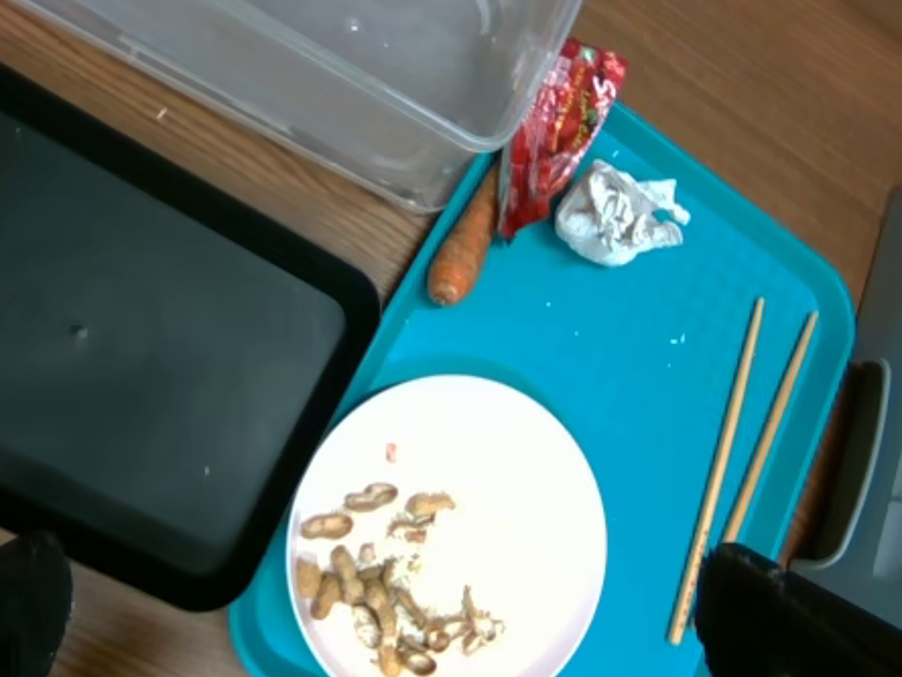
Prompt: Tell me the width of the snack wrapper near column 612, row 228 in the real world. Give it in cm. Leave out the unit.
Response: 5.4

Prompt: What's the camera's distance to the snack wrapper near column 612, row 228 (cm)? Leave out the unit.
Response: 38.7

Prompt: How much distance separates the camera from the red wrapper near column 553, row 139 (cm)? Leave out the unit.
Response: 40.5

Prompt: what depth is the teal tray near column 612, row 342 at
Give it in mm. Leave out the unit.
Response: 427

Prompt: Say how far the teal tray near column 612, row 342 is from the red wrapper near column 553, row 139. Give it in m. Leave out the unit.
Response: 0.134

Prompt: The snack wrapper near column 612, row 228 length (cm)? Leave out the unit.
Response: 7.7

